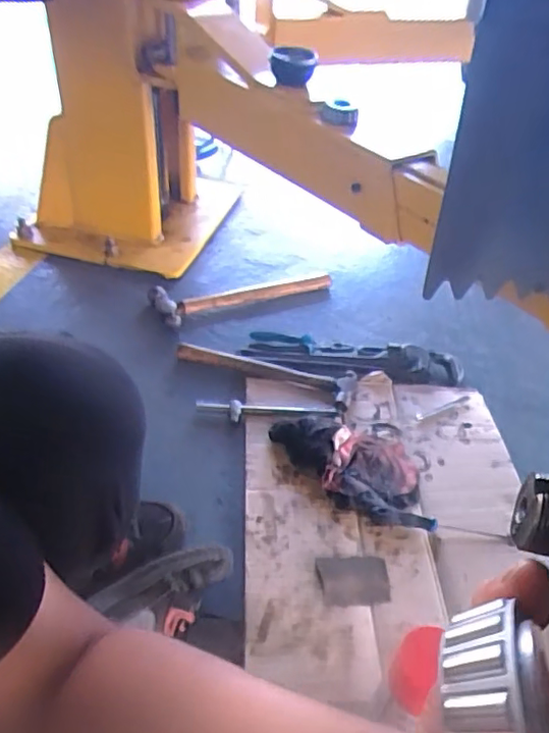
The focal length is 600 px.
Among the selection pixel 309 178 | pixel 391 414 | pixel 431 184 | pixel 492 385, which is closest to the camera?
pixel 431 184

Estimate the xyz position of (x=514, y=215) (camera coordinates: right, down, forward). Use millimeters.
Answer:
(245, -152, 613)

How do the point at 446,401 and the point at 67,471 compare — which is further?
the point at 446,401

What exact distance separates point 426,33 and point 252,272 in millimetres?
745

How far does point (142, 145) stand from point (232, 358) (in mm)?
486

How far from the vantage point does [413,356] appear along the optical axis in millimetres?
1152

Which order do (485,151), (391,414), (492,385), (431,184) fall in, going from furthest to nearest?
(492,385) → (391,414) → (431,184) → (485,151)

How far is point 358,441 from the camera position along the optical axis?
96.7 centimetres

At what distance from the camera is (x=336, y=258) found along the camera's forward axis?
177.2cm

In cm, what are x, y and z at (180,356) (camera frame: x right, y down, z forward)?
(-17.1, -1.6, 110.3)

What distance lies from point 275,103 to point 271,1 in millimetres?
641

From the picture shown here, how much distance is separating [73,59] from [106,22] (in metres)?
0.129

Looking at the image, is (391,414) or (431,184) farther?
(391,414)

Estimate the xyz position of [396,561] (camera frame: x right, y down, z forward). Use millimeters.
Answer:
(171, 272, 805)

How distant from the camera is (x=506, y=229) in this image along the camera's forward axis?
616mm

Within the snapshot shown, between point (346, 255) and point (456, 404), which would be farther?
point (346, 255)

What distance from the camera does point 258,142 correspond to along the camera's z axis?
970mm

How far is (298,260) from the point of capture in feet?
4.746

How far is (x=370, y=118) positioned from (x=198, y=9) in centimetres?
69.4

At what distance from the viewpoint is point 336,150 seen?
863mm

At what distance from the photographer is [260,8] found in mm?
1430

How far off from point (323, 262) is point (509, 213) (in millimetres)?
1193

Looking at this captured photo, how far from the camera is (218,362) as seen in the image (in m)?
1.122
